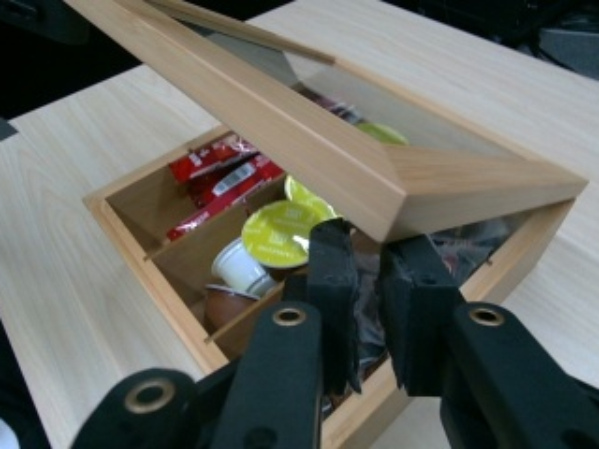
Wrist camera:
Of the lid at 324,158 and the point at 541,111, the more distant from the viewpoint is the point at 541,111.
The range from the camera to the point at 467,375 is 6.1 cm.
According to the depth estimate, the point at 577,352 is 25.3 cm from the camera.
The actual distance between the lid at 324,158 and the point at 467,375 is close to 4.9 cm.
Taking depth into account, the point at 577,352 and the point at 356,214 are 25.5 cm apart.
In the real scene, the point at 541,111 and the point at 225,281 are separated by 37.3 cm, point to point.
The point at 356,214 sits 8.3 cm from the camera.
